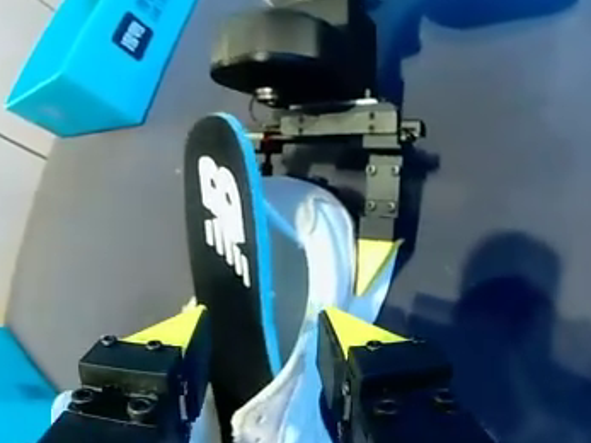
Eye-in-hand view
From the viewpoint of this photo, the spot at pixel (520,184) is 21.4 centimetres away.
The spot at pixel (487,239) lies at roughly 21.7 centimetres from the camera.
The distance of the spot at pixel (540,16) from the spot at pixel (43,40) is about 78.4 centimetres.
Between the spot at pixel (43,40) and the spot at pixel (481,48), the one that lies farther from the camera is the spot at pixel (43,40).
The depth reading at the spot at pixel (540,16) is 22.4 centimetres.
